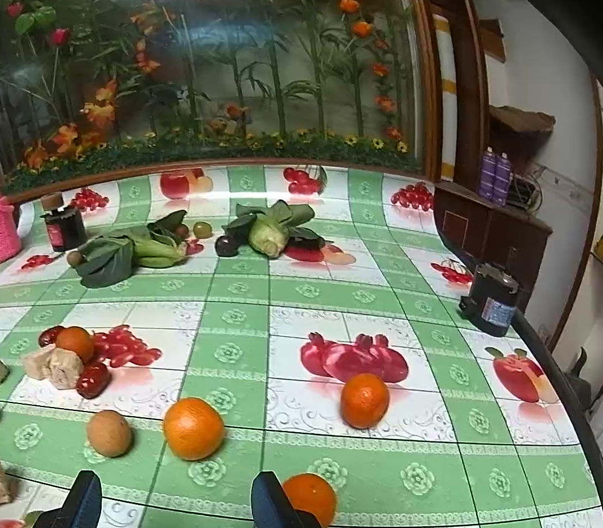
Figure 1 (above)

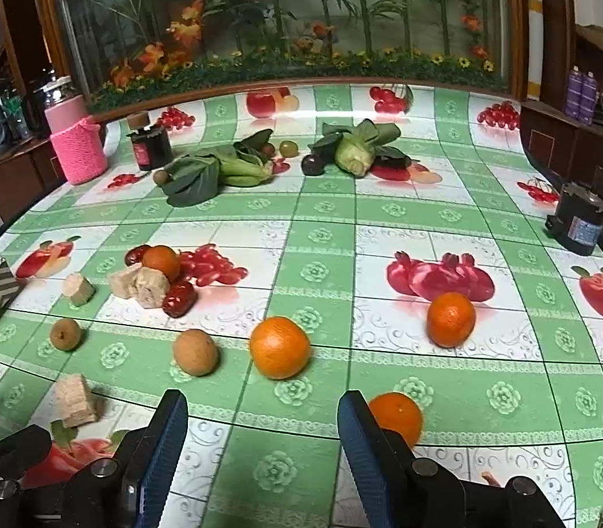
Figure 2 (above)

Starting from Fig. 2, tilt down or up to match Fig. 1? up
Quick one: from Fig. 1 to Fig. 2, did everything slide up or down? up
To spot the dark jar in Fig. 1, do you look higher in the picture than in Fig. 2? no
